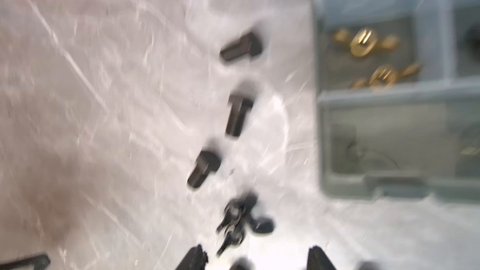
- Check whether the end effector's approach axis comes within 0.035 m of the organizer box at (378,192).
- No
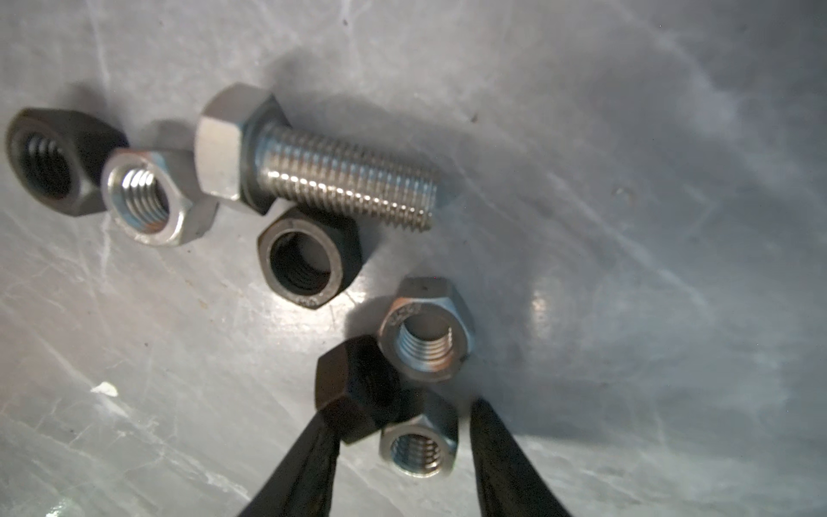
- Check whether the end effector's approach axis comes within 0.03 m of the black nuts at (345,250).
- No
